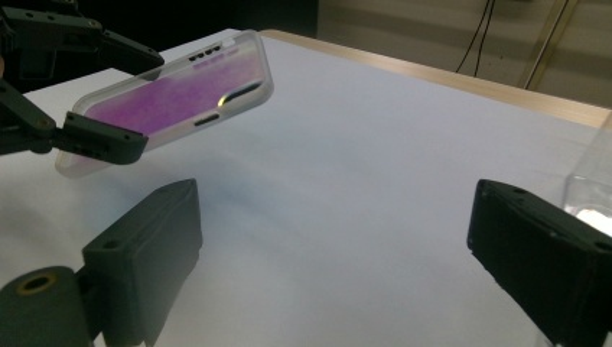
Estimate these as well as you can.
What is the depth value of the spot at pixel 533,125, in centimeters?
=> 31.8 centimeters
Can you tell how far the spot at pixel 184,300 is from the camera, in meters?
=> 0.188 meters
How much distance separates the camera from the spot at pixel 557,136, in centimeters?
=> 30.2 centimeters
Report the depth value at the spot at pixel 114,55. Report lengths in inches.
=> 8.5 inches
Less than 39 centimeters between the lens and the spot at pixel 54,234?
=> yes
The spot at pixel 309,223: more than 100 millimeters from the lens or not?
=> yes
